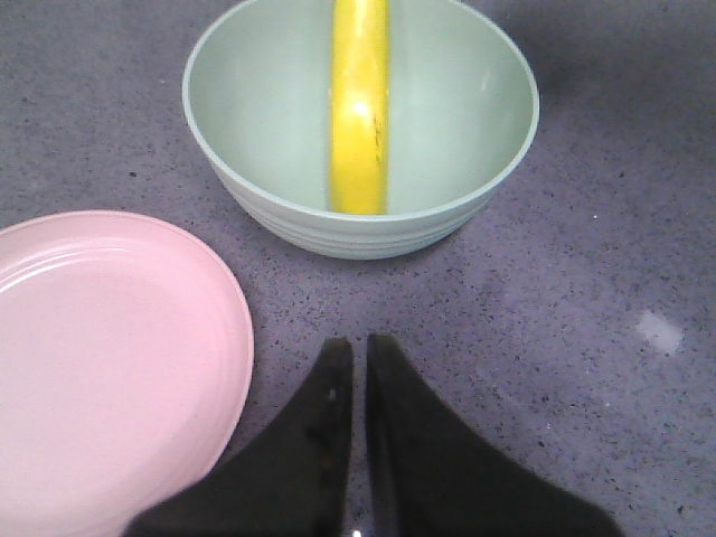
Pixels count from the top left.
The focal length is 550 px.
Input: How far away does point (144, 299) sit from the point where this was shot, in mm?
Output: 321 mm
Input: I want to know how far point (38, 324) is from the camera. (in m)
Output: 0.310 m
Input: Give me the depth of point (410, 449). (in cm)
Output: 7.0 cm
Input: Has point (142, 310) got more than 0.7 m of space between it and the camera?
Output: no
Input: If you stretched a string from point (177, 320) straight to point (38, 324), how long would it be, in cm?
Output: 7.5 cm
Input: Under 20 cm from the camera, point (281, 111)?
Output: no
